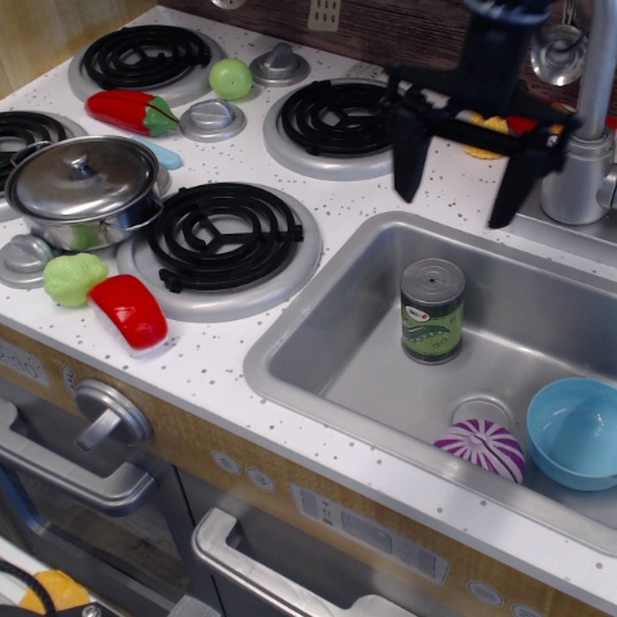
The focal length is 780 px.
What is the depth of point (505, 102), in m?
0.38
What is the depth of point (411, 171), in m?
0.41
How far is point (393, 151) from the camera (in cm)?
40.6
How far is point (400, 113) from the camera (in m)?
0.39
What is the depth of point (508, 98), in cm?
37.6
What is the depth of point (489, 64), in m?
0.37
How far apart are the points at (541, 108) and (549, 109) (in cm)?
0.4
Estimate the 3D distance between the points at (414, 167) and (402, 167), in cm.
0.6
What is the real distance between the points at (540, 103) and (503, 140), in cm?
2.6
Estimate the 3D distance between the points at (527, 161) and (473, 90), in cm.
4.4
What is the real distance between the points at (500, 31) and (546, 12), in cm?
2.3
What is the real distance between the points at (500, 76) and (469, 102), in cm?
1.9
